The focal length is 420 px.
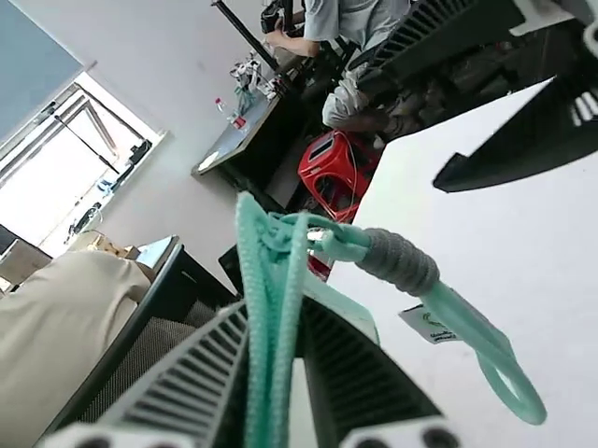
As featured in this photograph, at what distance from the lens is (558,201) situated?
50.2cm

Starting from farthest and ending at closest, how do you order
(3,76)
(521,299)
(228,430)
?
1. (3,76)
2. (521,299)
3. (228,430)

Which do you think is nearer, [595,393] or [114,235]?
[595,393]

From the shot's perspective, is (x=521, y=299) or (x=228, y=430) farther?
(x=521, y=299)

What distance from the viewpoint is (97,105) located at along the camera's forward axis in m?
2.617

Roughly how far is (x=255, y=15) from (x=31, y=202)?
1911mm

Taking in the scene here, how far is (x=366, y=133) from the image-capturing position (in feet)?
7.179

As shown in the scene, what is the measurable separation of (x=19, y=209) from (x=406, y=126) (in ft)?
7.216

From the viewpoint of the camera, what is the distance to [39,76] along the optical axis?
2429 mm

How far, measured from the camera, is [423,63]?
0.548 ft

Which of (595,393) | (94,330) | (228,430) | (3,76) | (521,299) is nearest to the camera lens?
(228,430)

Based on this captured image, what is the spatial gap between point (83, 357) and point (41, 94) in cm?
220.1

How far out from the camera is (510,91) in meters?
2.112

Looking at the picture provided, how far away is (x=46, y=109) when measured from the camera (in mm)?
2449

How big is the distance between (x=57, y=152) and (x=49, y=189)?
0.221 meters

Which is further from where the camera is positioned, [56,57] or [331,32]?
[56,57]

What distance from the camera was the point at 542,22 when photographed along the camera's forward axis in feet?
0.497

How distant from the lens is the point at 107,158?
2.631m

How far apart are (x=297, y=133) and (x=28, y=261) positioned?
66.44 inches

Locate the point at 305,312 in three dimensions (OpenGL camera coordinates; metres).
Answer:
(0.002, -0.024, -0.117)

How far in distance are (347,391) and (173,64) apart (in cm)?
309.7

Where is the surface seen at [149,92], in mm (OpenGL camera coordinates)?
(-972, 863, -2757)

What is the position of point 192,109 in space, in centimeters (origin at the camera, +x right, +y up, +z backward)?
(-72.5, 78.8, -287.9)
